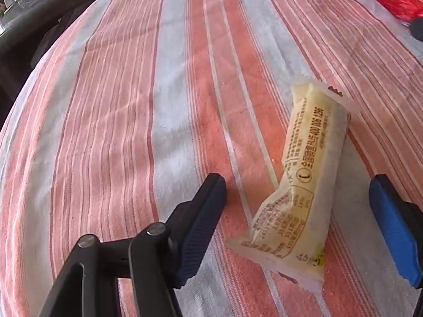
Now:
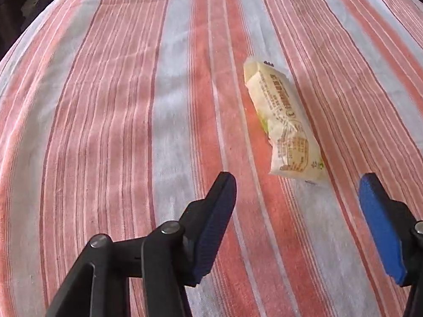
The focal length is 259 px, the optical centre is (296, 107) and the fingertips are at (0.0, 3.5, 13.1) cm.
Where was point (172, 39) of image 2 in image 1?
[168, 77]
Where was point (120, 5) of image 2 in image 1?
[106, 48]
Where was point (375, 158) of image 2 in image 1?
out of view
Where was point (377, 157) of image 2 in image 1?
out of view
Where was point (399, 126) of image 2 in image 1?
out of view
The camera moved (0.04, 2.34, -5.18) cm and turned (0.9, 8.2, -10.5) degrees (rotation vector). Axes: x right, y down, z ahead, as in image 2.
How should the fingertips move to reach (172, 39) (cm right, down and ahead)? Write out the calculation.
Same point in image 1: (168, 77)
Lens distortion: too large to triangulate
Depth by eye ≈ 20.5 cm
Right of the camera ≈ -10.9 cm
Down from the camera ≈ -6.0 cm
From the fingertips = (right, down, depth) - fingertips = (-10.9, -6.0, 20.5) - (0.0, 3.5, 13.1) = (-10.9, -9.5, 7.4) cm
Between the fingers? no
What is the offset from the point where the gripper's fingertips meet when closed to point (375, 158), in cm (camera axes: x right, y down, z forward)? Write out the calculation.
Same point in image 1: out of view, so can't triangulate
Depth by eye ≈ 17.9 cm
Right of the camera ≈ 5.7 cm
Down from the camera ≈ 3.7 cm
From the fingertips = (right, down, depth) - fingertips = (5.7, 3.7, 17.9) - (0.0, 3.5, 13.1) = (5.7, 0.2, 4.8) cm
Between the fingers? no
